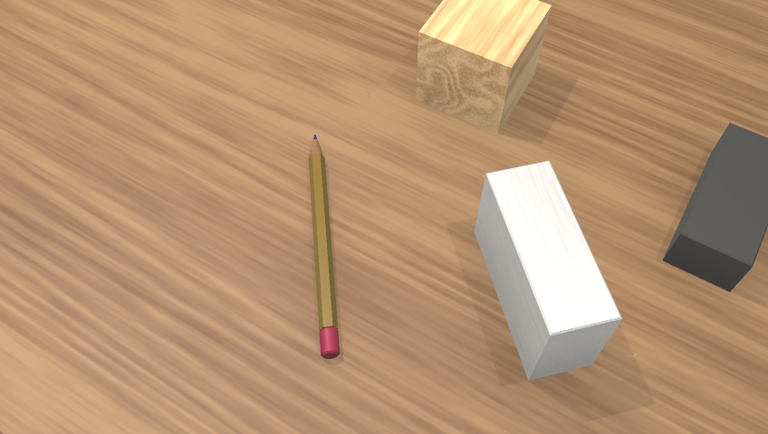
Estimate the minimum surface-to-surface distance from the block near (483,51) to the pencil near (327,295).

7cm.

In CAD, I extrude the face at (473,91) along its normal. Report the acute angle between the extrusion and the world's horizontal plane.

0 degrees.

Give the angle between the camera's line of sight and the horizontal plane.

58 degrees.

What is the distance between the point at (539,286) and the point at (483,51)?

14cm.

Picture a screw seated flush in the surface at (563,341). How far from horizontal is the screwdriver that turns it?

0 degrees.

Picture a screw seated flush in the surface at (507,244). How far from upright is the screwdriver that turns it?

90 degrees.

